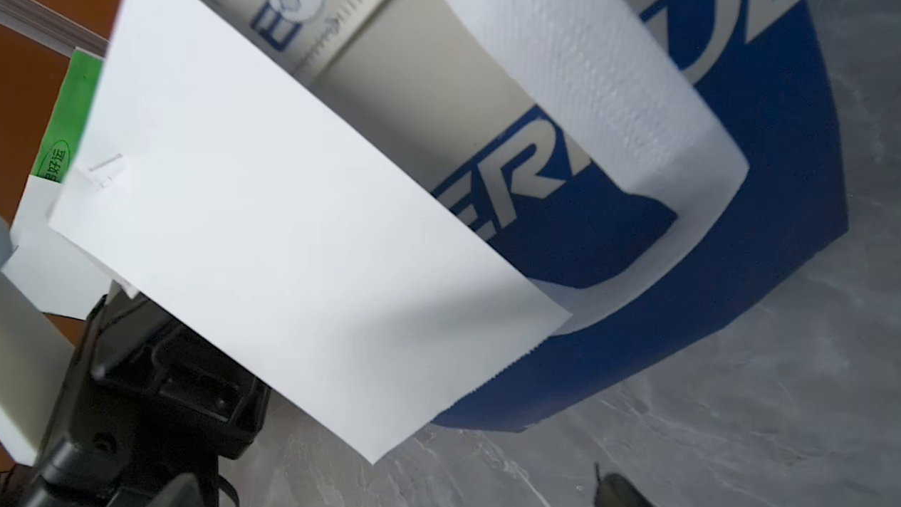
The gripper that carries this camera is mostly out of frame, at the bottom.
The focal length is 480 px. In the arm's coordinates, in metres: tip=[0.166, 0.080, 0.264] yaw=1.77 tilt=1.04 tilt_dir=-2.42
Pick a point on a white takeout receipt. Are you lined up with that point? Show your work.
White takeout receipt: pixel (293, 226)
Spot straight below the gripper: (689, 459)
Offset right in the picture ~ -0.036 m
Offset up in the picture ~ 0.062 m
Picture right, in the arm's axes = (cos(yaw), sin(yaw)) = (cos(1.77), sin(1.77)) = (-0.198, 0.980)
Picture up, in the arm's axes = (-sin(yaw), cos(yaw)) = (-0.980, -0.198)
Move = offset right * picture right + offset up * picture up = -0.036 * (-0.198, 0.980) + 0.062 * (-0.980, -0.198) = (-0.054, -0.048) m
Target = tip + move = (0.166, 0.080) + (-0.054, -0.048) = (0.112, 0.032) m
Length of the move = sqrt((-0.054)**2 + (-0.048)**2) = 0.072 m
Lined up (within 0.02 m)? 0.072 >= 0.02, so no
